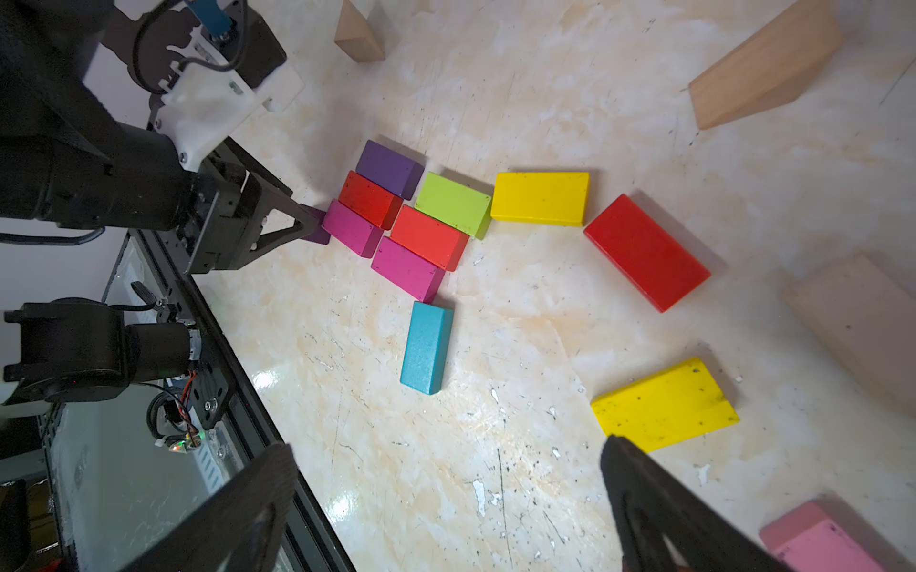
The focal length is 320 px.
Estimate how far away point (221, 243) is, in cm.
21.5
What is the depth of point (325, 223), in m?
0.306
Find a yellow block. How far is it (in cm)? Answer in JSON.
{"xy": [672, 408], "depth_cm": 16.9}
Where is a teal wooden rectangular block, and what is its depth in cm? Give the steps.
Pixel: (431, 320)
Opposite edges: (419, 390), (434, 306)
Apparent span = √((434 - 419)² + (390 - 306)²) = 85 px
Real span ≈ 6.0 cm
Distance from the camera = focal length · real span / apparent span = 320 · 6.0 / 85 = 22.6 cm
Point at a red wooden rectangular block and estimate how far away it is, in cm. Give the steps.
Pixel: (367, 199)
Opposite edges: (361, 216), (378, 185)
Apparent span = √((378 - 361)² + (216 - 185)²) = 35 px
Real span ≈ 3.0 cm
Distance from the camera = focal length · real span / apparent span = 320 · 3.0 / 35 = 27.4 cm
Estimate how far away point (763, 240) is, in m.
0.170
